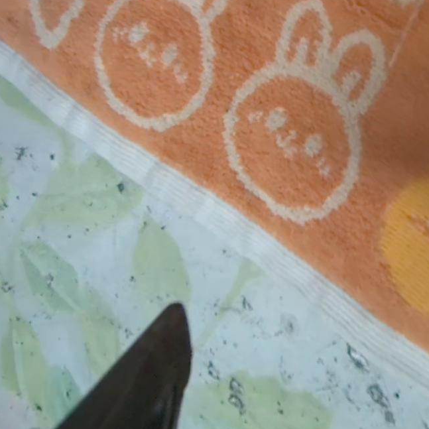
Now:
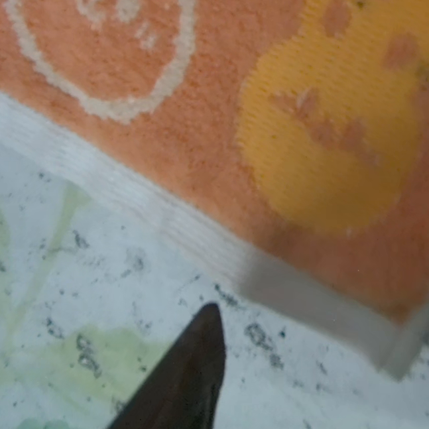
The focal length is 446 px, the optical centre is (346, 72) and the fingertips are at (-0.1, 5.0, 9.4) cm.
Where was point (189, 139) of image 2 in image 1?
[347, 241]
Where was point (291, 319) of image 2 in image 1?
[406, 384]
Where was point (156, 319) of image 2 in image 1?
[297, 372]
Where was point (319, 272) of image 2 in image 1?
out of view
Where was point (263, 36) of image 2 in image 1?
[407, 176]
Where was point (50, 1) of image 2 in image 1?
[256, 134]
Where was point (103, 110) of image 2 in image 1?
[285, 213]
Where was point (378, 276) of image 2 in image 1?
out of view
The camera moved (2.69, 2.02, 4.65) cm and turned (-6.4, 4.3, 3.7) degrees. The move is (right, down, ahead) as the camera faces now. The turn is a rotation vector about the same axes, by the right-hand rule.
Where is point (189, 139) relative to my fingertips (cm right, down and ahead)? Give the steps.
Match in image 1: (347, 241)
Lens distortion: small
With the camera's turn undone = (347, 241) rotated by (6.4, -4.3, -3.7) degrees = (323, 187)
Disparity in x = 323 - 189 = 134 px
Pixels from centre = 323 - 346 = -23 px
Depth = (focal length * move right - pixels from centre * move ahead) / disparity = (446 * 2.69 - (-23) * 4.65) / 134 = (1199.74 - (-106.95)) / 134 = 1306.69 / 134 = 9.8 cm
Right of the camera = (x - centre x) * depth / focal length = (189 - 346) * 9.8 / 446 = -3.4 cm
Down from the camera = (y - centre y) * depth / focal length = (139 - 72) * 9.8 / 446 = 1.5 cm
From the fingertips = (right, down, depth) - fingertips = (-3.4, 1.5, 9.8) - (-0.1, 5.0, 9.4) = (-3.3, -3.5, 0.4) cm
Is that point where the fingertips would close? no
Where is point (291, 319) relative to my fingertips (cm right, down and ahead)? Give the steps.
Match in image 1: (406, 384)
Lens distortion: small
With the camera's turn undone = (406, 384) rotated by (6.4, -4.3, -3.7) degrees = (386, 310)
Disparity in x = 386 - 291 = 95 px
Pixels from centre = 386 - 346 = 40 px
Depth = (focal length * move right - pixels from centre * move ahead) / disparity = (446 * 2.69 - 40 * 4.65) / 95 = (1199.74 - 186) / 95 = 1013.74 / 95 = 10.7 cm
Right of the camera ~ -1.3 cm
Down from the camera ~ 5.6 cm
From the fingertips = (right, down, depth) - fingertips = (-1.3, 5.6, 10.7) - (-0.1, 5.0, 9.4) = (-1.2, 0.6, 1.3) cm
Is that point where the fingertips would close? maybe
